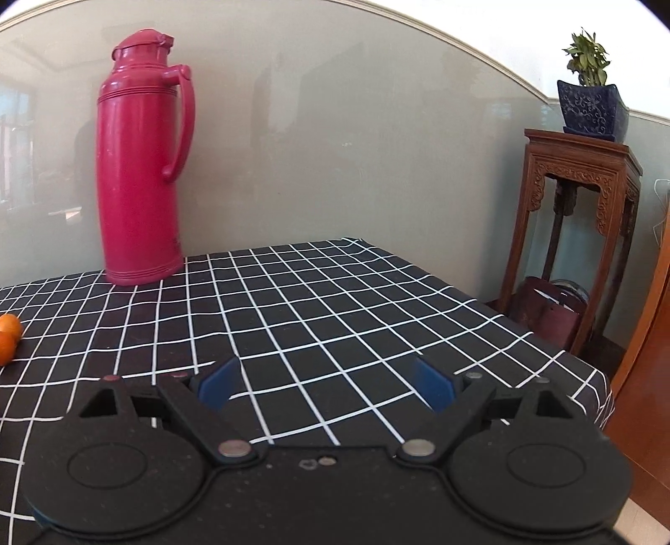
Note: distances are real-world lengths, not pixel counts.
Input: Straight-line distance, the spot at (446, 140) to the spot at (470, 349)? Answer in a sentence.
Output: From the spot at (446, 140) to the spot at (470, 349) it is 23.6 in.
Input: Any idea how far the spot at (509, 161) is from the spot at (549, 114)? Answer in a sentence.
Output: Between the spot at (509, 161) and the spot at (549, 114), the distance is 15.8 in.
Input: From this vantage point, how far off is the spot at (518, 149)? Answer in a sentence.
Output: From the lens, the spot at (518, 149) is about 31.8 in away.
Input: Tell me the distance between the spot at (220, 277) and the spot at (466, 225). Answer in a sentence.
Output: The estimated distance from the spot at (466, 225) to the spot at (220, 277) is 26.3 in.
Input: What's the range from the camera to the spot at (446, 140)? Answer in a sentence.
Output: The spot at (446, 140) has a depth from the camera of 26.4 in.
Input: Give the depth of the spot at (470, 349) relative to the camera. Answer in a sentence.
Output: The estimated depth of the spot at (470, 349) from the camera is 10.6 in.
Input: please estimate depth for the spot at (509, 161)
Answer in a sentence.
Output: The distance between the camera and the spot at (509, 161) comes out to 31.6 in.
